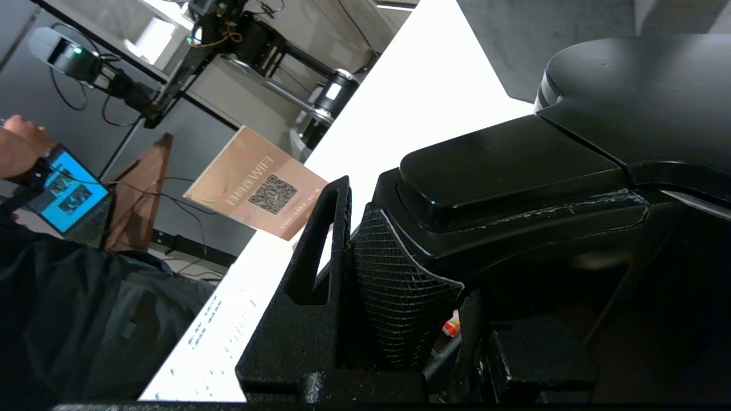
What's the range from the camera to the spot at pixel (478, 107) (centimeters)?
Answer:
43.4 centimeters
At what distance from the camera does the spot at pixel (353, 128) appear (centimeters)?
Answer:
54.1 centimeters
Work out how far the spot at pixel (87, 357) is from the camera's viewpoint. Measure in centimeters.
Answer:
61.9 centimeters
Compute the depth difference, the spot at pixel (228, 293) minus the spot at pixel (513, 77). Measure in centimeters.
Answer:
20.6 centimeters
What's the camera depth reading for the spot at pixel (256, 38) (centimeters)?
Answer:
117.8 centimeters
